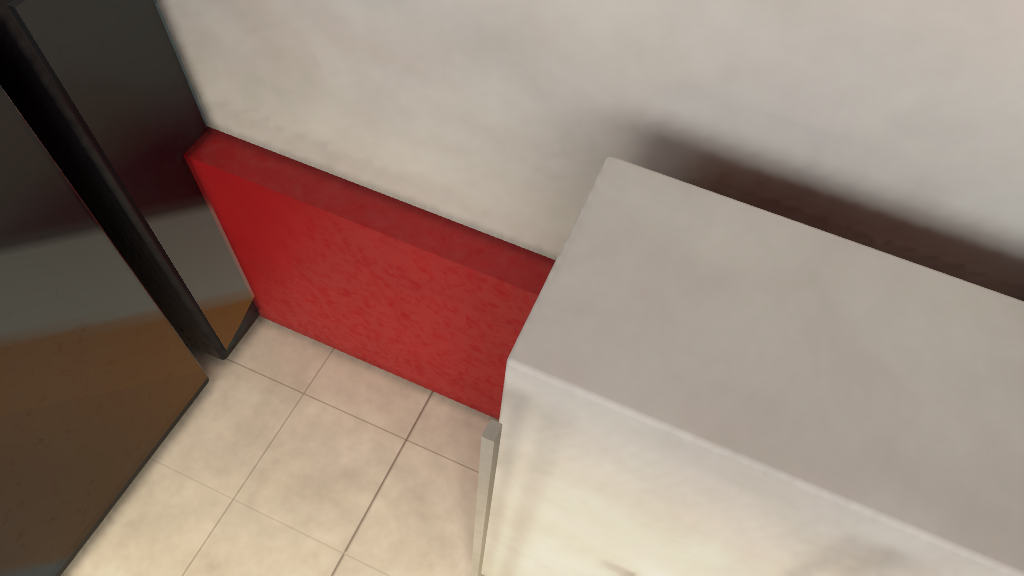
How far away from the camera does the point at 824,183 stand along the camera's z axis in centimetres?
133.0

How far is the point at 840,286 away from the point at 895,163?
1.039ft

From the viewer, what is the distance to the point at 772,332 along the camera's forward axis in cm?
103.5

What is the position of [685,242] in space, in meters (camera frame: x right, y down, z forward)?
(0.290, -0.076, 1.121)

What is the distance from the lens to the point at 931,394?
994 mm

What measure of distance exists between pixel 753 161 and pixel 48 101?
5.258 ft

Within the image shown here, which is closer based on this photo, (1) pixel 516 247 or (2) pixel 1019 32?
(2) pixel 1019 32

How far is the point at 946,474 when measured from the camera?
927 mm

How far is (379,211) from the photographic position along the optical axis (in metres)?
1.942

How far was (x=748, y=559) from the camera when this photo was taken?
46.96 inches

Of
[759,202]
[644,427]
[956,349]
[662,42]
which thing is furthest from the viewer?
[759,202]

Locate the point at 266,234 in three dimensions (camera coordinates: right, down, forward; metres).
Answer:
(-0.803, -0.175, 2.197)

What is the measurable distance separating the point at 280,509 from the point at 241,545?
0.165 m

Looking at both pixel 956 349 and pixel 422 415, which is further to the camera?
pixel 422 415

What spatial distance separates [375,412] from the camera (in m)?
2.607

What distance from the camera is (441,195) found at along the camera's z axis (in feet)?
6.135

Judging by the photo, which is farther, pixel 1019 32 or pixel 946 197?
pixel 946 197

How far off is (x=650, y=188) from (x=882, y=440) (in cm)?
53.4

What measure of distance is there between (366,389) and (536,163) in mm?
1406

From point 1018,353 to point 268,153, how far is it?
1891 millimetres

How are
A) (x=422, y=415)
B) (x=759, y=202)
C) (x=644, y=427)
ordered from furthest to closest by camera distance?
1. (x=422, y=415)
2. (x=759, y=202)
3. (x=644, y=427)

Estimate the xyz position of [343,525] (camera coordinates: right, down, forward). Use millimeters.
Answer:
(-595, 838, 2369)

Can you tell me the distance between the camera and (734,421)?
3.115 ft
